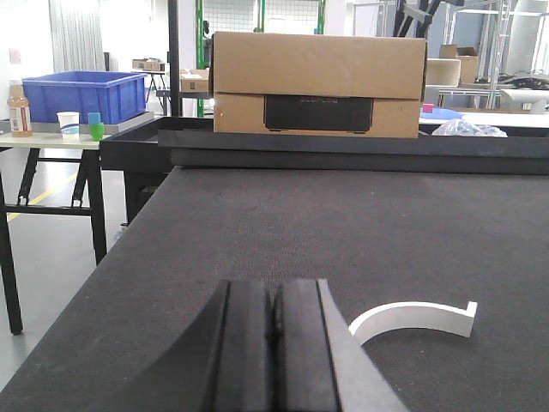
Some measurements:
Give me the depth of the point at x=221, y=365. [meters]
around 0.080 m

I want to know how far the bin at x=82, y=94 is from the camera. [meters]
around 1.388 m

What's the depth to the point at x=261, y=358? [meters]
around 0.082 m

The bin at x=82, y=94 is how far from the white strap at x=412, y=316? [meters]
around 1.298 m

